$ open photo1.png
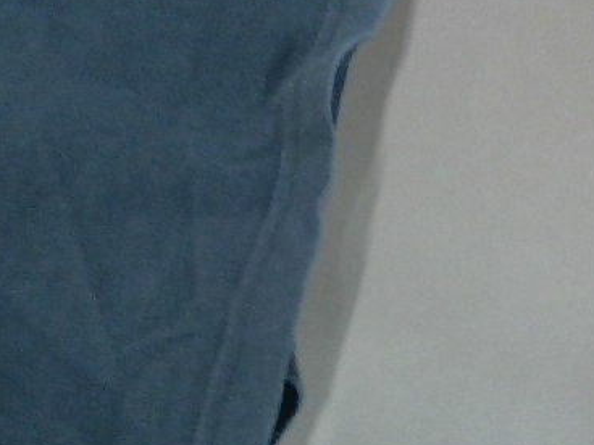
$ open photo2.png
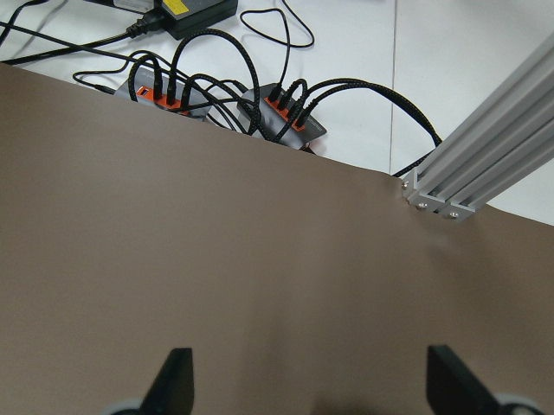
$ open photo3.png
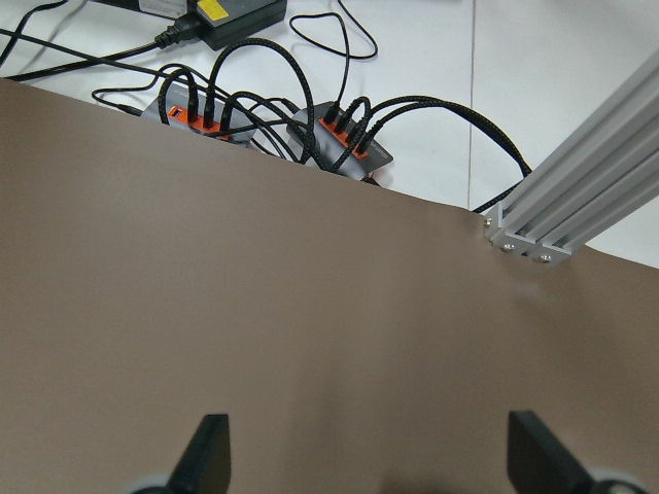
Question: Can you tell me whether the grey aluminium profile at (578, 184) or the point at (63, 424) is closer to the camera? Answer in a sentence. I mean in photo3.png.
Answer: Between the point at (63, 424) and the grey aluminium profile at (578, 184), the nearer to the camera turns out to be the point at (63, 424).

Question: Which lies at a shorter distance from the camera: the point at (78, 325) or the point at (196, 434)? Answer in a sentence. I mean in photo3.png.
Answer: Between the point at (78, 325) and the point at (196, 434), the one closer to the camera is the point at (196, 434).

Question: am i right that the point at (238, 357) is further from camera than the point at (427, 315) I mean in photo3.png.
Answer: No.

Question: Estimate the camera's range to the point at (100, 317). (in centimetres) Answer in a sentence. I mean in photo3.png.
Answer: The depth at the point at (100, 317) is 30.0cm.

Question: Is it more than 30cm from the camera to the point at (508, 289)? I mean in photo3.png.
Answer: Yes.

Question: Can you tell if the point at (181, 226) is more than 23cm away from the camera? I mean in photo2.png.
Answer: Yes.

